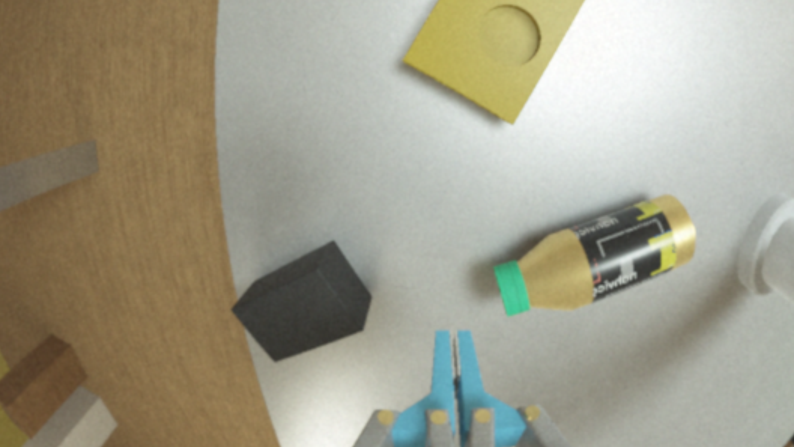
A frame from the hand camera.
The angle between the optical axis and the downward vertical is 22 degrees.
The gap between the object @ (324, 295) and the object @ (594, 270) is 7.8 cm.
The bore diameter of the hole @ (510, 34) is 3.2 cm.
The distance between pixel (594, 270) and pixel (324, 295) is 14.2 cm.
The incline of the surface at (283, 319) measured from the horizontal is 0 degrees.
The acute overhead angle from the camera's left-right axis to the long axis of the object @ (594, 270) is 19 degrees.
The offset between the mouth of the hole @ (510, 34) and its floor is 0.6 cm.
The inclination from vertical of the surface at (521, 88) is 90 degrees.
